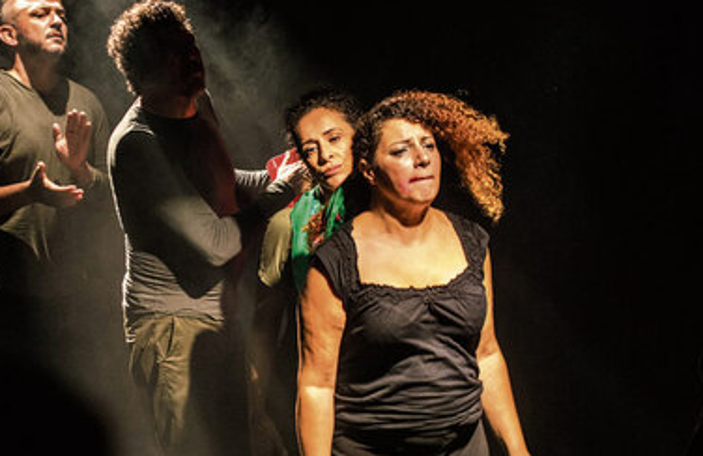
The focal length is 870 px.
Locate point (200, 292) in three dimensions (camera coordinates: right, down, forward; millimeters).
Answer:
(-539, 231, 3092)

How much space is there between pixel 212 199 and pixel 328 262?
0.67 metres

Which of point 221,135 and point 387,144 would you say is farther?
point 221,135

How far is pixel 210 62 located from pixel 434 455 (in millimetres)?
1617

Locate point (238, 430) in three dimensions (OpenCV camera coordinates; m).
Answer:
(-0.41, 0.74, 3.13)

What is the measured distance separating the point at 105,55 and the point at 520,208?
5.46 ft

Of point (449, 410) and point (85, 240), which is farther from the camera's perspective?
point (85, 240)

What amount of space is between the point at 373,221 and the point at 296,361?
0.66 meters

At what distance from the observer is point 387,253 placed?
2.67 meters

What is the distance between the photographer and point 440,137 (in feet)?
9.37

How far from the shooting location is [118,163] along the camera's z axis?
120 inches

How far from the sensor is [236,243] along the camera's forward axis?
3.08m

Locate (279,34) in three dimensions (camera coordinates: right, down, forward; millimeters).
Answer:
(-267, -716, 3255)

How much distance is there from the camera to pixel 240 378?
3.15 m

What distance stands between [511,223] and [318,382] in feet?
3.81

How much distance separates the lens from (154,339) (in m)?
3.08

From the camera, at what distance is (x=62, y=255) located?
10.3 ft

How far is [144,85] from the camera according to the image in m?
3.11

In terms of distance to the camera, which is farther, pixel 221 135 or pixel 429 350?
pixel 221 135

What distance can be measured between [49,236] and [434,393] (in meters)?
1.50

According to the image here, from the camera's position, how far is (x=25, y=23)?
10.2 ft
